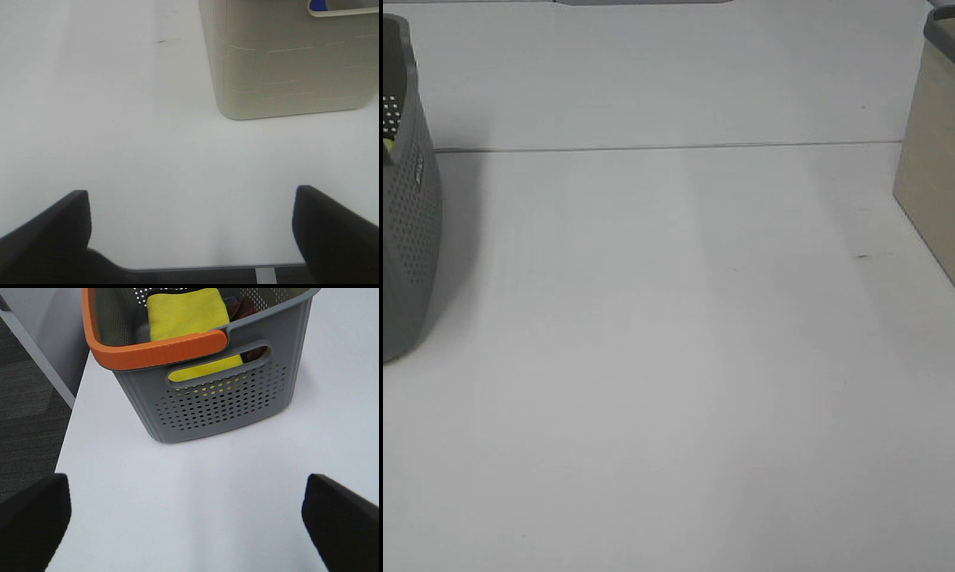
What lateral correction lines the TCP up with the grey basket located at (x=207, y=389)?
A. left 0.026 m
B. right 0.026 m
B.
How much approach distance remains between the fingertips and the grey basket located at (x=207, y=389)?
A. 0.238 m
B. 0.350 m
A.
